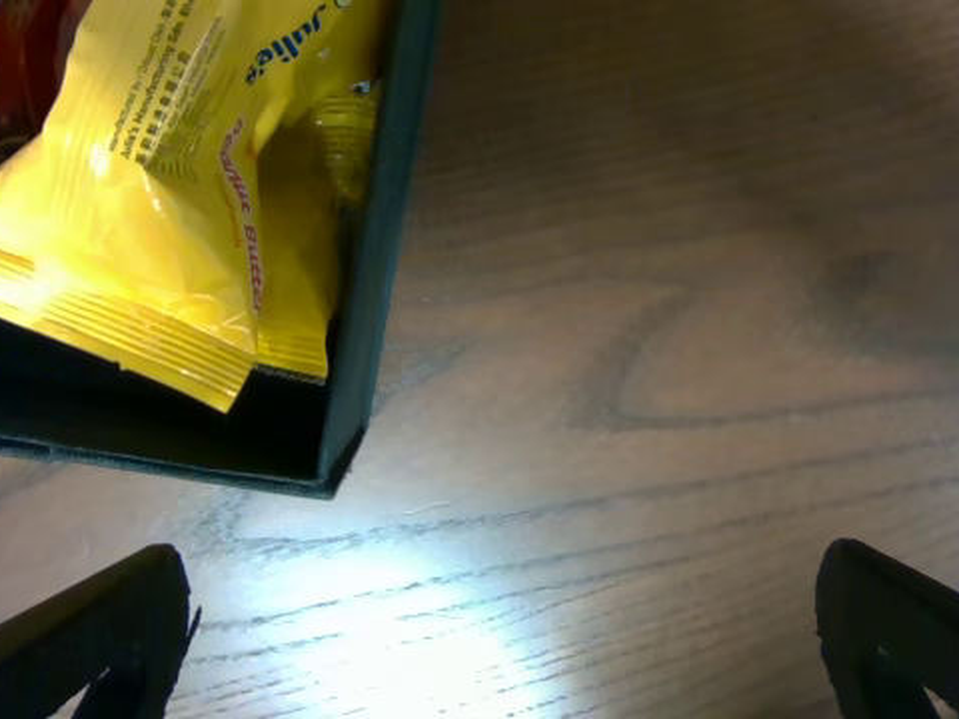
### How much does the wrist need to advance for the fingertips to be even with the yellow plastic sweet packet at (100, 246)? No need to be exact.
48 mm

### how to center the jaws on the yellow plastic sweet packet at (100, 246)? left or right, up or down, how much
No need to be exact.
left by 75 mm and up by 39 mm

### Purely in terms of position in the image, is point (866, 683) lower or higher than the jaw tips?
lower

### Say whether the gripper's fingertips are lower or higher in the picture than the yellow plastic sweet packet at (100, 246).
lower

